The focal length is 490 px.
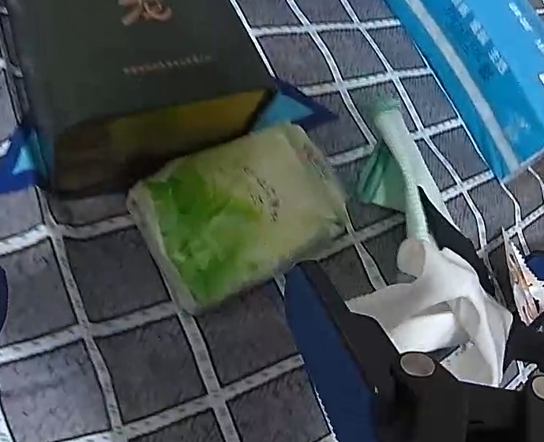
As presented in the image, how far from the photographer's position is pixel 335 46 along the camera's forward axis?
267 mm

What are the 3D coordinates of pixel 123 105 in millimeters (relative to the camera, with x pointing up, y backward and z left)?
(34, -135, 43)

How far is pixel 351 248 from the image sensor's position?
0.719 ft

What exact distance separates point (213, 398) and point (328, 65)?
18.1 centimetres

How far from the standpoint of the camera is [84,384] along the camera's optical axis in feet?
0.50

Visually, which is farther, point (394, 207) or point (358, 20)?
point (358, 20)

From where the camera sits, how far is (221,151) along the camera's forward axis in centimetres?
18.4

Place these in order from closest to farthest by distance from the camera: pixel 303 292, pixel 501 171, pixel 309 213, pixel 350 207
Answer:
pixel 303 292 → pixel 309 213 → pixel 350 207 → pixel 501 171

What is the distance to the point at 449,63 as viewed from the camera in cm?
28.4

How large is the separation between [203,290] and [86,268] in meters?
0.05

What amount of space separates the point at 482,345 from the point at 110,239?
163 mm

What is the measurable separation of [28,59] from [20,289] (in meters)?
0.08

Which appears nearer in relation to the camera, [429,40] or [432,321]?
[432,321]

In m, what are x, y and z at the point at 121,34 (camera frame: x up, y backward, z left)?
(0.060, -0.142, 0.047)

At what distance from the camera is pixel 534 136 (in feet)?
0.81

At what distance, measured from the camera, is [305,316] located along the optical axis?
0.11 metres

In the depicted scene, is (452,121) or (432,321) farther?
(452,121)

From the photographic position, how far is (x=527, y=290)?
261 millimetres

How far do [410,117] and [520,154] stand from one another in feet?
0.24

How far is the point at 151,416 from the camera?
0.16 meters

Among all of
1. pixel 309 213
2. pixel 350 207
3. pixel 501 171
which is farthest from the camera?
pixel 501 171

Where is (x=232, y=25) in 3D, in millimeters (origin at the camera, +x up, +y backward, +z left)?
(69, -163, 12)

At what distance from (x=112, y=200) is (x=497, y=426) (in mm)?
160
